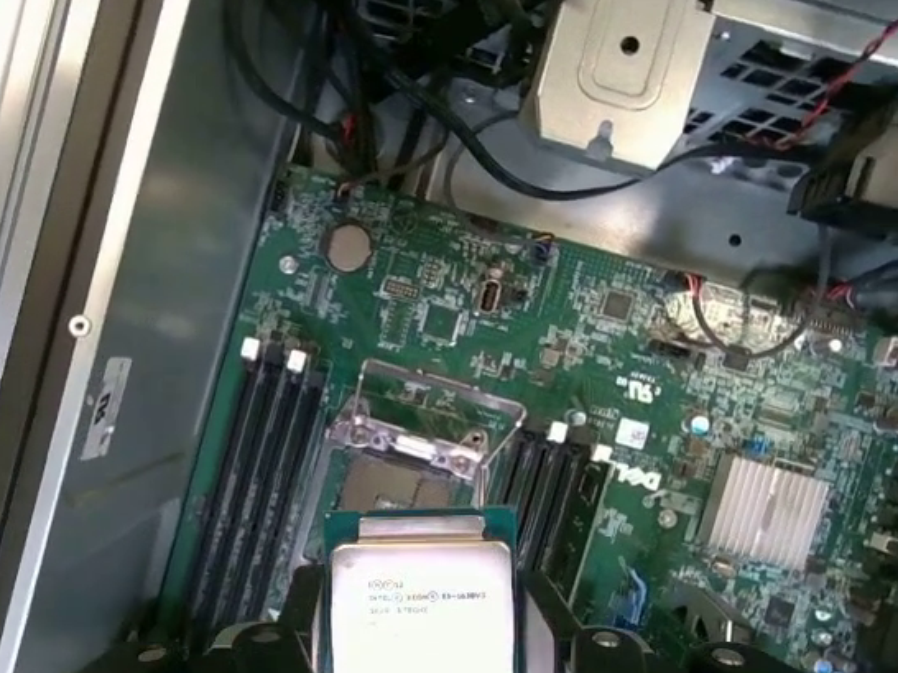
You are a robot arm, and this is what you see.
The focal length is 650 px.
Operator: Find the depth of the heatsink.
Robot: 280 millimetres
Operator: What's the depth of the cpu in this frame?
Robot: 134 millimetres
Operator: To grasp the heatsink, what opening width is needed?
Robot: 47 millimetres
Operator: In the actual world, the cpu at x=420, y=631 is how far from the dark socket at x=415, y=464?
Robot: 157 millimetres
